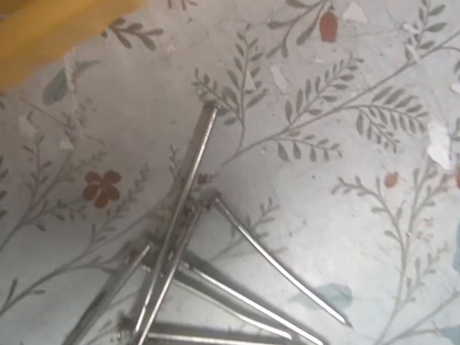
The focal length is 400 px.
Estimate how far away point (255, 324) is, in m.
0.152
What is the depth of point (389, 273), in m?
0.157
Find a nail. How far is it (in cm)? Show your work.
Position in the image: (223, 208)
Edge pixels: (213, 199), (343, 324)
Apparent size = √((343 - 213)² + (324 - 199)²) = 180 px
True size ≈ 6.8 cm
Distance = focal length × true size / apparent size = 400 × 6.8 / 180 = 15.1 cm
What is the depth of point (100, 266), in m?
0.149
